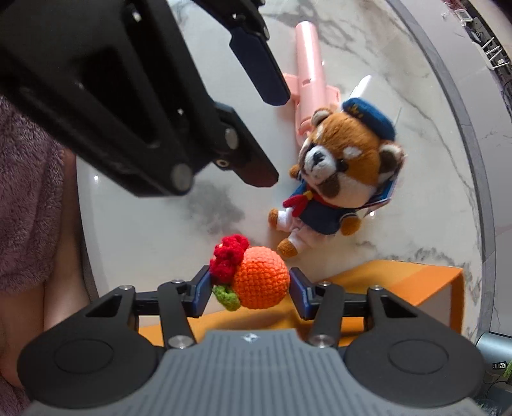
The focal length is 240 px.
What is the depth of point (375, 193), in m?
0.157
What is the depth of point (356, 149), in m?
0.143
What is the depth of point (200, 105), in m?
0.062
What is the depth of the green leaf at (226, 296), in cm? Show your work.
True size ≈ 1.8 cm
Edge pixels: (216, 285), (237, 309)
Size in pixels = sqrt((237 - 216)^2 + (309 - 285)^2) = 32 px
Depth = focal length * true size / size in pixels = 240 * 1.8 / 32 = 13.5 cm
